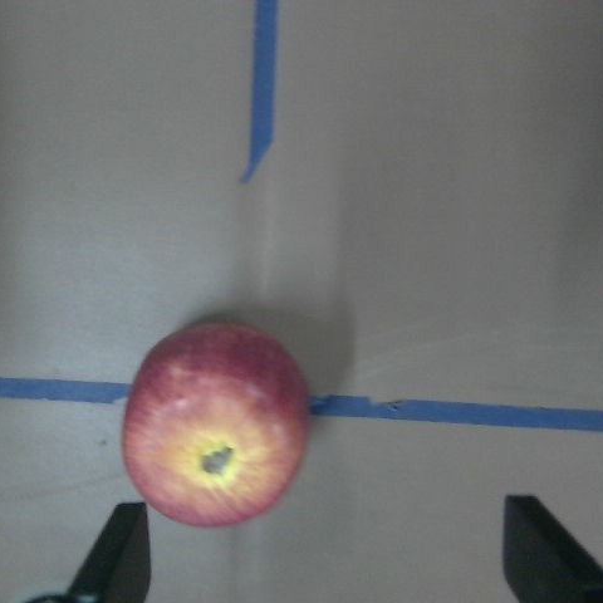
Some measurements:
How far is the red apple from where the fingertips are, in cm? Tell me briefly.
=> It's 6.7 cm.
